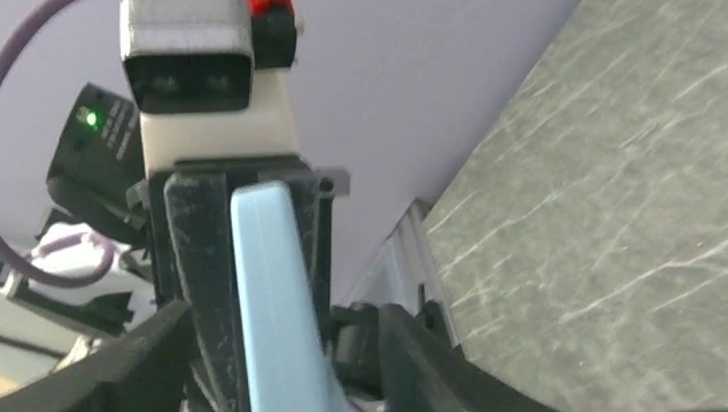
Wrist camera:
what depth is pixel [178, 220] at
Its depth is about 196 mm.
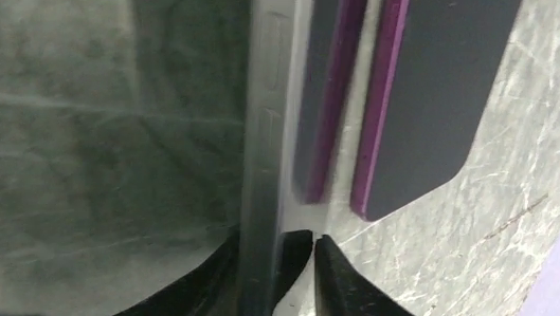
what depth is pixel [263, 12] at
Its depth is about 86 mm.
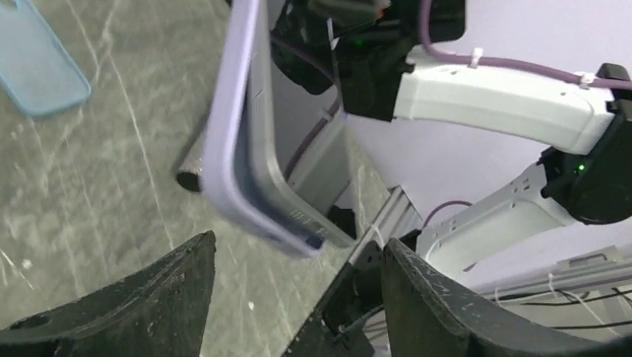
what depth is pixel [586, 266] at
Its depth is about 807 mm.
